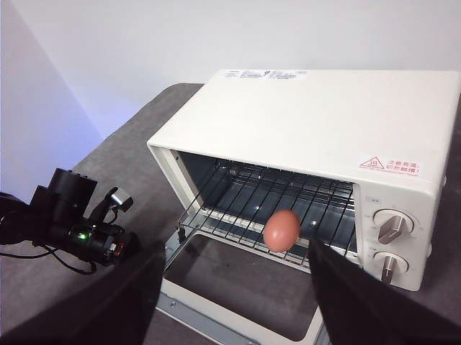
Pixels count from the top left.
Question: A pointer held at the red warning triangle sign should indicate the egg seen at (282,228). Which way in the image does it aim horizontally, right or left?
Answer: Left.

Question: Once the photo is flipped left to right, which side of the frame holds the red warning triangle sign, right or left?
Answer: Left.

